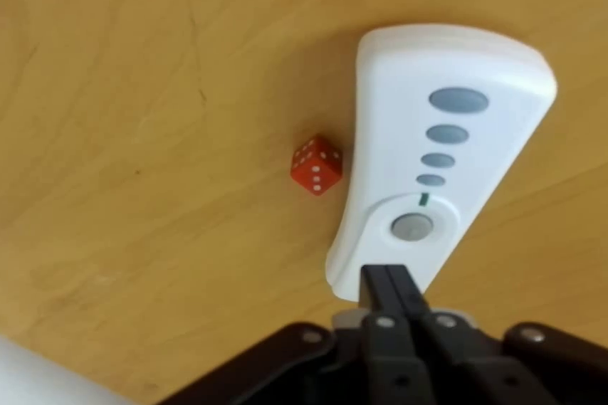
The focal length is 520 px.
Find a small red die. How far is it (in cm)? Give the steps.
Pixel: (317, 156)
Edges: (299, 148), (334, 183)
Span in pixels = √((334 − 299)² + (183 − 148)²) = 49 px
True span ≈ 2.0 cm
Depth = focal length × true span ÷ span in pixels = 520 × 2.0 ÷ 49 = 21.2 cm
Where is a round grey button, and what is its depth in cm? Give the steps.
Pixel: (412, 225)
Edges: (391, 227), (433, 227)
Span in pixels = 433 − 391 = 42 px
True span ≈ 1.5 cm
Depth = focal length × true span ÷ span in pixels = 520 × 1.5 ÷ 42 = 18.6 cm
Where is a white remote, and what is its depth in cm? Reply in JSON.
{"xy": [456, 85], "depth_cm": 15.4}
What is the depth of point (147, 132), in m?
0.21
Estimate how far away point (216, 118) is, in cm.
20.5
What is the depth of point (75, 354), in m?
0.37
